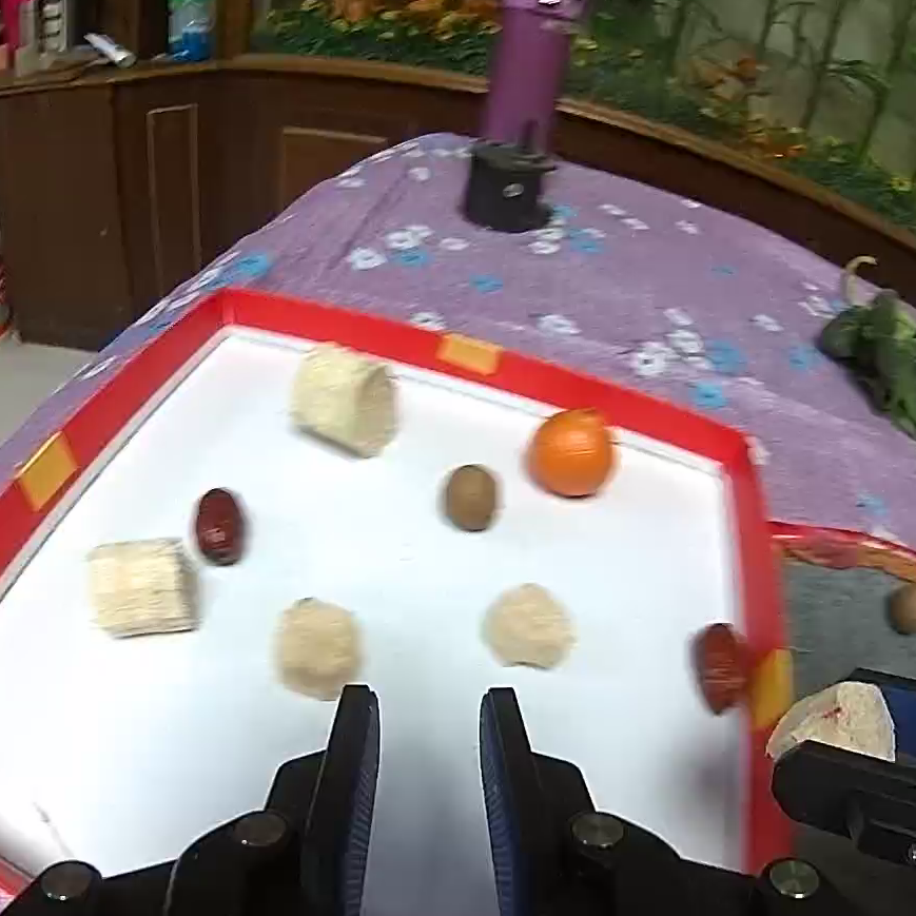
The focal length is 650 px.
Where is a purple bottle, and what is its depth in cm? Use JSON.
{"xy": [539, 46], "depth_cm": 40.0}
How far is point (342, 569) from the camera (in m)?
0.216
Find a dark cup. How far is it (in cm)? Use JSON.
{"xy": [507, 189], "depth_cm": 42.2}
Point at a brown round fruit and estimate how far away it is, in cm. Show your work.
Location: (470, 497)
Opposite edges: (471, 465), (471, 532)
Size in pixels = 532 − 465 = 67 px
Physical size ≈ 2.4 cm
Depth = focal length × physical size / size in pixels = 650 × 2.4 / 67 = 23.3 cm
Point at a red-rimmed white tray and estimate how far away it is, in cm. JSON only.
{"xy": [647, 412], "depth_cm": 27.8}
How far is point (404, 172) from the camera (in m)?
0.495
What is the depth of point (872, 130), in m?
0.937
